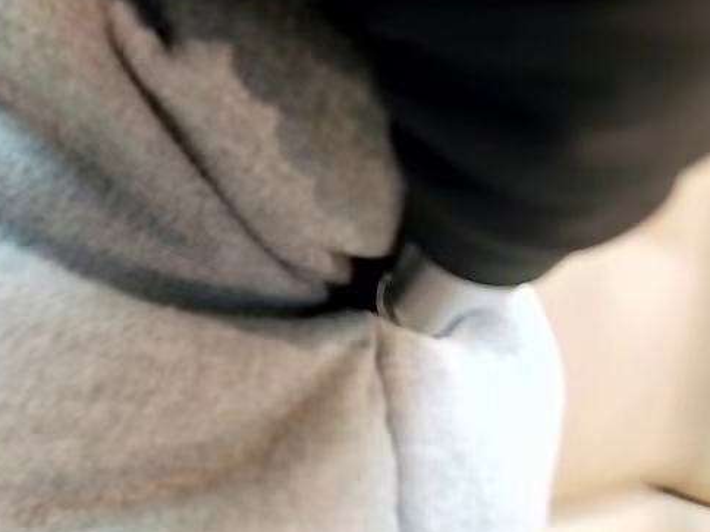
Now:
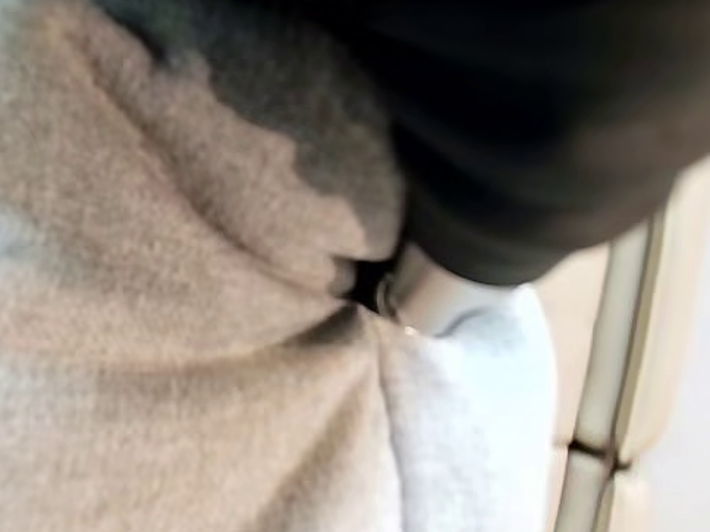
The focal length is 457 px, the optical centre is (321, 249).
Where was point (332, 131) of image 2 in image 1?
moved
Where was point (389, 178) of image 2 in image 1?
moved
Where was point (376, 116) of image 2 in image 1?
moved
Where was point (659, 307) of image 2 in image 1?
out of view
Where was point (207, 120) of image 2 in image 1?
moved
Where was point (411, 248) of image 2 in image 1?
on the gripper
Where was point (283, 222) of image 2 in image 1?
moved
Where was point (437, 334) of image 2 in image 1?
moved
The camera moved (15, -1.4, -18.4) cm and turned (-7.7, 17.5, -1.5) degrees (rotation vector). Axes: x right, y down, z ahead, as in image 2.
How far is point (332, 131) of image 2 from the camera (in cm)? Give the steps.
In image 1: it moved, so can't triangulate
Depth ~ 6.6 cm
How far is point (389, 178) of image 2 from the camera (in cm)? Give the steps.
In image 1: it moved, so can't triangulate
Depth ~ 6.7 cm
